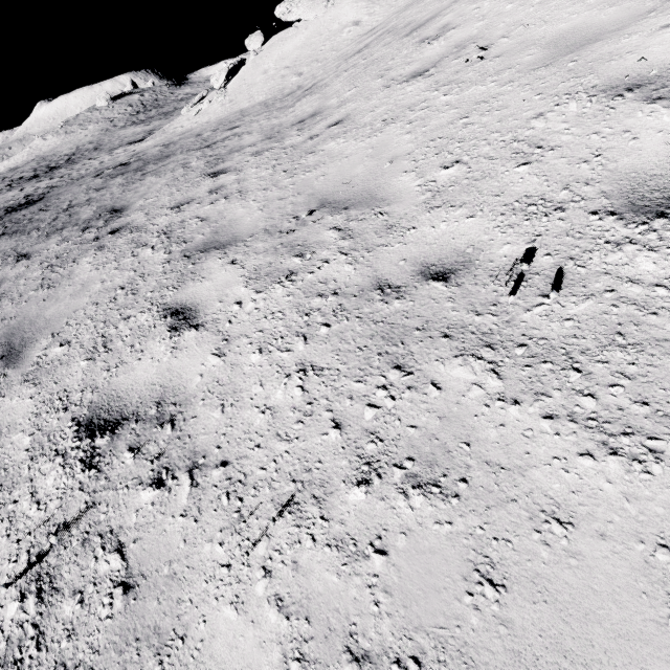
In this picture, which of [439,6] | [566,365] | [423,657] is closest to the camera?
[423,657]

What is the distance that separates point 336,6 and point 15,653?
16452 mm

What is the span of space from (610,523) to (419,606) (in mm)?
828

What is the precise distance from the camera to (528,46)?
3754mm

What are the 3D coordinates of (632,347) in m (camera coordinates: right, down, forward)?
(1.54, 0.06, 1.73)

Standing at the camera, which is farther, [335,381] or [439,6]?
[439,6]

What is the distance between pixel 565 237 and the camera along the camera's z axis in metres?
2.25

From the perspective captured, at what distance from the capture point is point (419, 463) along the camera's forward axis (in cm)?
167

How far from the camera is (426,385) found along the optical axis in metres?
1.91

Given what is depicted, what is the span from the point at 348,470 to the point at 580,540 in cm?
100

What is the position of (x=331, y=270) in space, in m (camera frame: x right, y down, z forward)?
(-0.03, -0.54, 2.80)

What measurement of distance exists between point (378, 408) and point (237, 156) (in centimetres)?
630

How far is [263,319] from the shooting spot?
8.85 ft

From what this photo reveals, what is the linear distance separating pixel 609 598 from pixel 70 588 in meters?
2.56

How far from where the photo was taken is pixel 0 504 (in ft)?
7.83

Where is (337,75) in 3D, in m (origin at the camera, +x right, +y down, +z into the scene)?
(0.06, -5.67, 7.33)

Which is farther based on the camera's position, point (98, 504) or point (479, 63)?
point (479, 63)

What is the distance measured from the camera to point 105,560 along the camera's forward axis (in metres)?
1.88

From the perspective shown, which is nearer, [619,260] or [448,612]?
[448,612]

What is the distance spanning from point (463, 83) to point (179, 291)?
4.02 m

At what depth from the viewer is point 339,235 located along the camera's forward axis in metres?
3.08

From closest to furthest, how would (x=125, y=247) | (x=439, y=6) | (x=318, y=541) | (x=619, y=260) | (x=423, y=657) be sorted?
(x=423, y=657)
(x=318, y=541)
(x=619, y=260)
(x=125, y=247)
(x=439, y=6)

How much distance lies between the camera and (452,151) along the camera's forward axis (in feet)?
10.0
